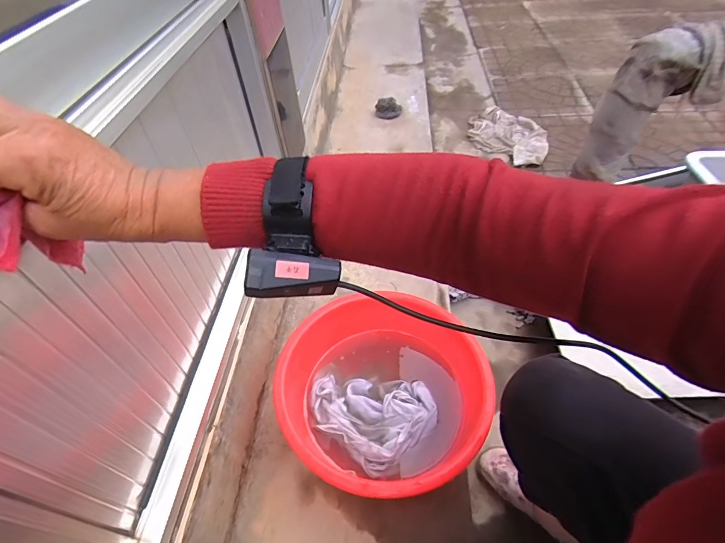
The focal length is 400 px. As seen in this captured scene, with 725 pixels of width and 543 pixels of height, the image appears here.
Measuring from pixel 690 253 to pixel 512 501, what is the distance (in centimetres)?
70.3

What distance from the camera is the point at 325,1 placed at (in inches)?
61.31

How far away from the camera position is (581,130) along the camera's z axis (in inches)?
62.01

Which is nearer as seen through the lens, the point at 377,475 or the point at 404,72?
the point at 377,475

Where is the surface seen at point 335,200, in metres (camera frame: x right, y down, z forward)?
(-0.019, -0.051, 0.283)

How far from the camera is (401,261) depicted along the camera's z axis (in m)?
0.321

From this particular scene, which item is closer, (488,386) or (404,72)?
(488,386)

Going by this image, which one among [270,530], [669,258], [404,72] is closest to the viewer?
[669,258]

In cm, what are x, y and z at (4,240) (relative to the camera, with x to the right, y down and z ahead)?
(-22.8, -2.0, 25.1)

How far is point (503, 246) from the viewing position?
260mm

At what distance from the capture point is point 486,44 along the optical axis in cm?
224.5

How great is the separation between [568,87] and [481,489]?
5.841 ft

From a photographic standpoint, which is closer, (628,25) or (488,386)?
(488,386)

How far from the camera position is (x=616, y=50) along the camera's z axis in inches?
79.97

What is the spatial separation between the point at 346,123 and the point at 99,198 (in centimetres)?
133.1

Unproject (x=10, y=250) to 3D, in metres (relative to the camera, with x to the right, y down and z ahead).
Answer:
(-0.223, -0.014, 0.250)

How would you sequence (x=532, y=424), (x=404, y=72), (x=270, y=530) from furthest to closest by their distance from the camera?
1. (x=404, y=72)
2. (x=270, y=530)
3. (x=532, y=424)

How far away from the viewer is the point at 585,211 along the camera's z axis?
9.00 inches

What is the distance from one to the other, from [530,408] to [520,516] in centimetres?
44.0

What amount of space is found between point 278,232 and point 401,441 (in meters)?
0.502

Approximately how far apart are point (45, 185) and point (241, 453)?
56.1 cm

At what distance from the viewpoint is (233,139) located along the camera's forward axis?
2.503 ft

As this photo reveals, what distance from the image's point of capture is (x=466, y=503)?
62.7cm
